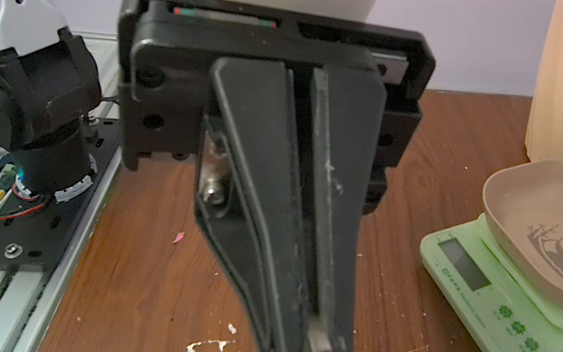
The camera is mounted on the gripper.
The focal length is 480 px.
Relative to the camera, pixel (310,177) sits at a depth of 0.129 metres.
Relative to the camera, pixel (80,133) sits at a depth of 0.478 metres.
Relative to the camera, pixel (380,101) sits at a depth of 0.139 metres.
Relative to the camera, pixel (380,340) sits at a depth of 0.395 metres.
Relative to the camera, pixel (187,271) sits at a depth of 0.445 metres.
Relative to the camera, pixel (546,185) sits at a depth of 0.445 metres.
